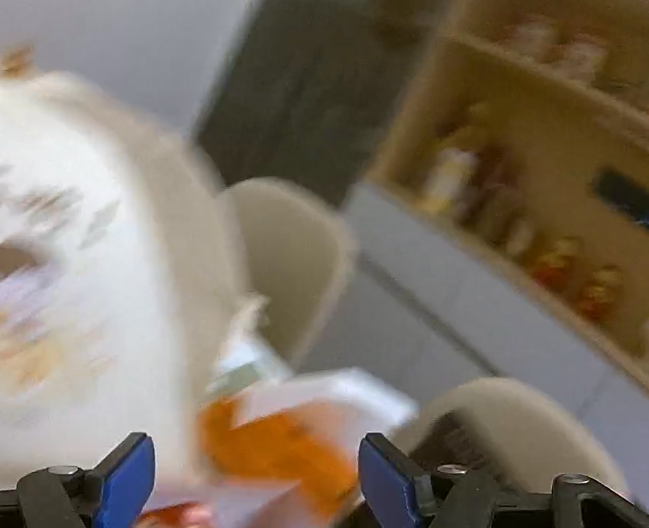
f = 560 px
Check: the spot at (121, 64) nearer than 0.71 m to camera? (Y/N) N
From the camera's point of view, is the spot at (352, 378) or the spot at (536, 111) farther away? The spot at (536, 111)
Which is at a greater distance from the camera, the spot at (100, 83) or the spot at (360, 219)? The spot at (100, 83)
